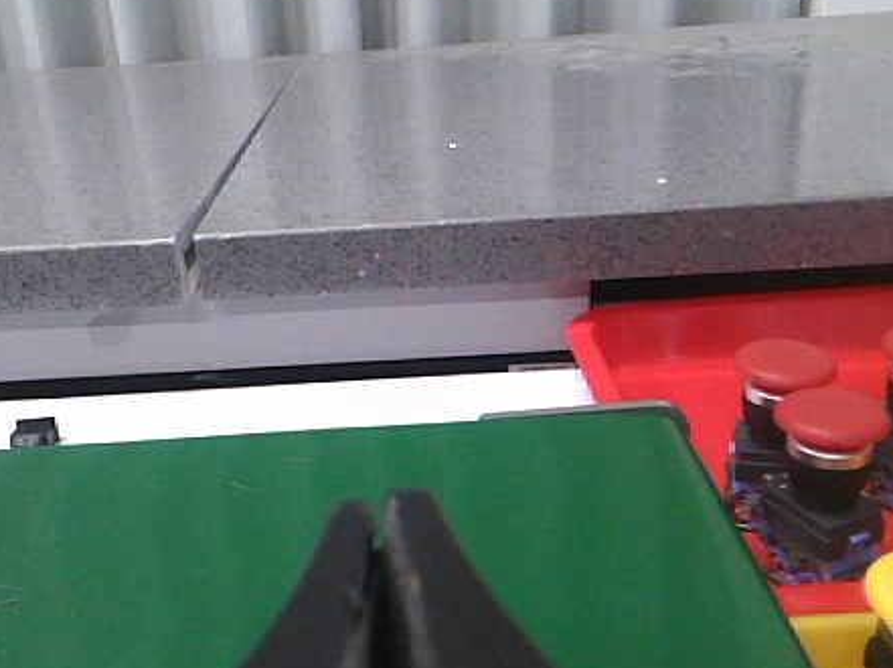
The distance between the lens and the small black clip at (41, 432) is 51 cm.
